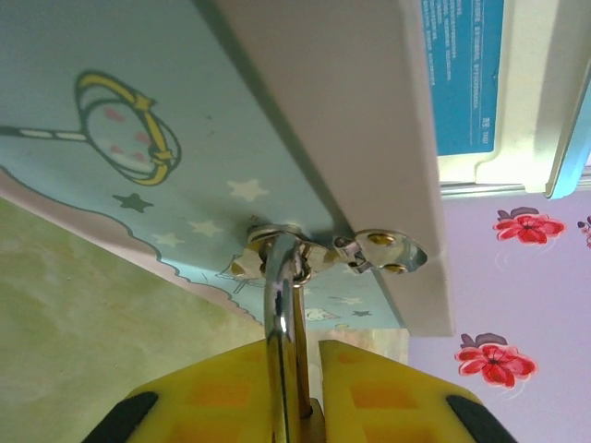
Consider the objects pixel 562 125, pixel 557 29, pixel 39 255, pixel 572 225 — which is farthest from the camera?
pixel 572 225

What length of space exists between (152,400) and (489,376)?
27.04 inches

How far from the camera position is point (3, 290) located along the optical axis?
0.07m

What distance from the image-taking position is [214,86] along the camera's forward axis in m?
0.04

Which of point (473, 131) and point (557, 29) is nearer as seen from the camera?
point (557, 29)

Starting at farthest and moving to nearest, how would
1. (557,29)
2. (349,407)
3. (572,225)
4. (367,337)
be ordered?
(572,225), (367,337), (557,29), (349,407)

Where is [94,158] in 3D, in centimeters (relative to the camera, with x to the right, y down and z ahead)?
(-3.3, -1.0, 5.9)

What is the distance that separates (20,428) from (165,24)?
8.6 centimetres

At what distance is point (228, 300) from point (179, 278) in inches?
0.80

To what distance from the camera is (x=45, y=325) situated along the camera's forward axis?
8.1cm

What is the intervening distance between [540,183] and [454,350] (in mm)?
418

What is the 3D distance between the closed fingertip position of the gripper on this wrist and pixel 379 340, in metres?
0.34

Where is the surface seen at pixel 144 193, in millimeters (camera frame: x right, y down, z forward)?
(-27, -5, 65)

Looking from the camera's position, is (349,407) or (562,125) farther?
(562,125)

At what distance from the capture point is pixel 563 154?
0.927ft

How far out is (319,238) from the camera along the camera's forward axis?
70 millimetres

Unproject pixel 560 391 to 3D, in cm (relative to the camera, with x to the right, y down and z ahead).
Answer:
(41.3, 26.7, 56.2)

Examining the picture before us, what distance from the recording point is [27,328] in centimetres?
7.7

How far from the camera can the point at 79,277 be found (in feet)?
0.29

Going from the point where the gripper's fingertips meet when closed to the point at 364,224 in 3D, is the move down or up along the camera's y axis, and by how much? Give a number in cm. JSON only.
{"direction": "up", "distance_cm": 2.9}

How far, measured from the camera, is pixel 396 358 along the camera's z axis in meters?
0.50

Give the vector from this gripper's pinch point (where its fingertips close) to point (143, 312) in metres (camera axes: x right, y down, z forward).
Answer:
(-0.046, -0.003, 0.011)

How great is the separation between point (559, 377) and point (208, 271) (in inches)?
27.21

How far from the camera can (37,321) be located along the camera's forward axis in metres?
0.08

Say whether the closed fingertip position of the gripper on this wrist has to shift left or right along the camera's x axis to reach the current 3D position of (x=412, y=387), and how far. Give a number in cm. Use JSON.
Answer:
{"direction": "right", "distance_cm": 2.0}

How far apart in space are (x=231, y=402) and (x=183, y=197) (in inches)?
1.44
